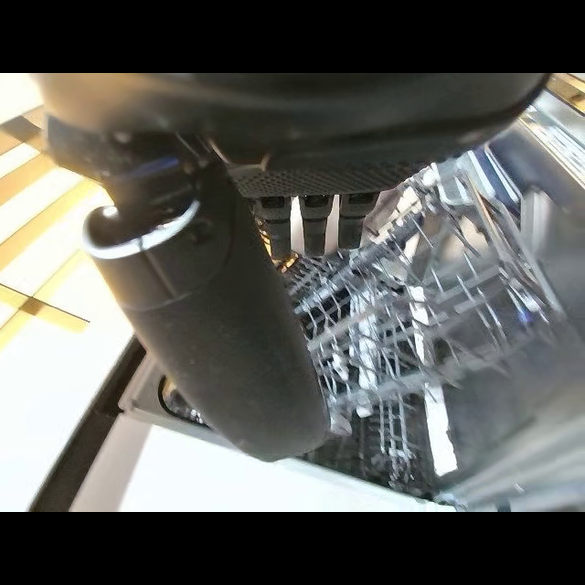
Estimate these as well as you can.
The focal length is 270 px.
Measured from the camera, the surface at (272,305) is 2.6 inches away.
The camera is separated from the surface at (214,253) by 2.0 inches.
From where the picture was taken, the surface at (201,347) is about 2.4 inches away.
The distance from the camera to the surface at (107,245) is 1.9 inches.
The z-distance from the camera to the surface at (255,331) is 2.5 inches.
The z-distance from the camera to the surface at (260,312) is 2.4 inches.
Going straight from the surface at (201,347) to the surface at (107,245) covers 1.1 inches.
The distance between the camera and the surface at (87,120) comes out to 1.7 inches.
